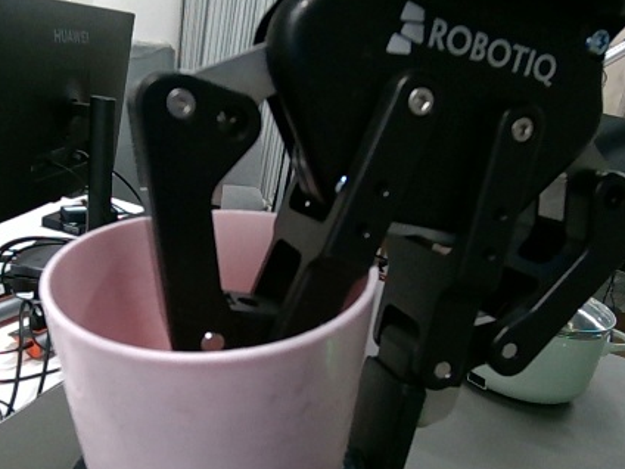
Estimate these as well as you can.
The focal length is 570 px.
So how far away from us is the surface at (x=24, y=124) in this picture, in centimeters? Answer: Somewhere near 81.2 cm.
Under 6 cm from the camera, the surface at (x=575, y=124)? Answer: No.
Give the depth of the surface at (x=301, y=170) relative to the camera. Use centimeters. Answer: It's 12.9 cm away.
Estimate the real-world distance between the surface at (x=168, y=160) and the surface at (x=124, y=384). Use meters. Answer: Approximately 0.044 m.
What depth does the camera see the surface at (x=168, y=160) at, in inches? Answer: About 4.4 in.
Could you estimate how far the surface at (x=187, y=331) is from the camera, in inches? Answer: 4.6 in.
